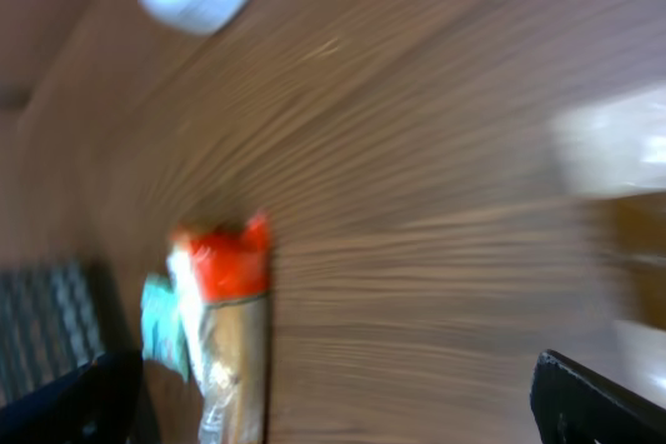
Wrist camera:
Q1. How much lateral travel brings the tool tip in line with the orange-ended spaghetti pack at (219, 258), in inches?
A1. Best guess: 4 in to the left.

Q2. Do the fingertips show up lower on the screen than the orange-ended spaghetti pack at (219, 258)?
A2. Yes.

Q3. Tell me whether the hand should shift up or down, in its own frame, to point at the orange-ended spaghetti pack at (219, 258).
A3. You'd move down.

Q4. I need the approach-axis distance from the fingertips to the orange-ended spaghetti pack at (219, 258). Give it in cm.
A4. About 24 cm along the axis.

